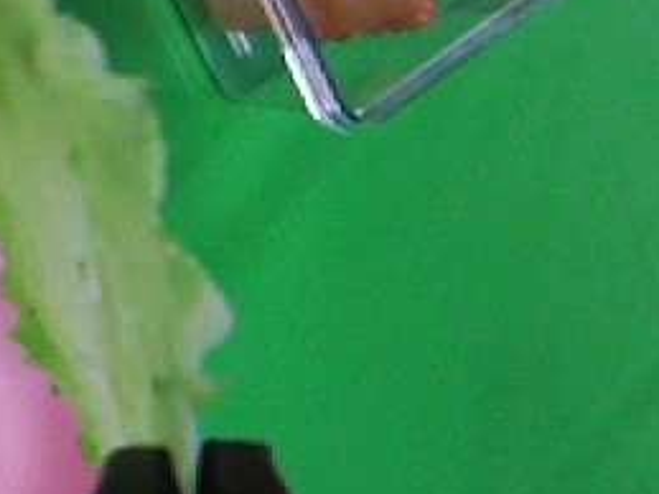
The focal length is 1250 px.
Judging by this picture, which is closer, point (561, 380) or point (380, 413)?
point (380, 413)

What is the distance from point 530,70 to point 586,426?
0.10 meters

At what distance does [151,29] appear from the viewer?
0.27 m

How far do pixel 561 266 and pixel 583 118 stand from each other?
0.04m

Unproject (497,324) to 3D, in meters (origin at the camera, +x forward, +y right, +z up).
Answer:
(0.341, 0.044, -0.020)

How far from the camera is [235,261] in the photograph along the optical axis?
0.954 ft

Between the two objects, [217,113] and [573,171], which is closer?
[217,113]

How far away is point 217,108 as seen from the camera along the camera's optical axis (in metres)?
0.29

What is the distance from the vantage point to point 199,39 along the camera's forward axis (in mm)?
279

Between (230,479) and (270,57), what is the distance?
0.19 m

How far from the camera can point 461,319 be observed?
0.33 meters

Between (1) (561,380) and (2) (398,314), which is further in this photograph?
(1) (561,380)

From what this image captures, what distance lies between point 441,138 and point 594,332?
77 millimetres

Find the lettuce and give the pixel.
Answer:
(72,197)

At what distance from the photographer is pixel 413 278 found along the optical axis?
1.059 ft

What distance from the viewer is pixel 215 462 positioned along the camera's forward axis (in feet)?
0.37

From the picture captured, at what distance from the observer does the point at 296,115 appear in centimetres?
29.9

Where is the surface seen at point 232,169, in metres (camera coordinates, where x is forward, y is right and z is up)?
(0.289, -0.022, 0.018)
